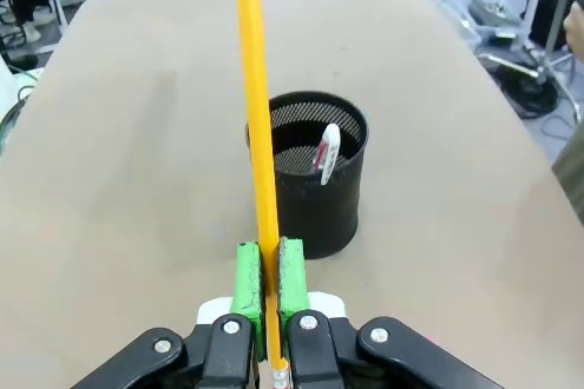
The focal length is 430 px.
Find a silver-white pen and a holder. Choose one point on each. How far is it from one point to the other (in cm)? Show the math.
Silver-white pen: at (328, 152), depth ≈ 22.2 cm
Holder: at (308, 190), depth ≈ 26.1 cm
Difference across the image ≈ 2.2 cm
Depth difference = 26.1 - 22.2 = 3.9 cm
Straight-line distance = √(difference across the image² + depth difference²) = √(2.2² + 3.9²) = 4.5 cm
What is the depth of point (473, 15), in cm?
205.1
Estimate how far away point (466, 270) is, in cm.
29.9
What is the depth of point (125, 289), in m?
0.31
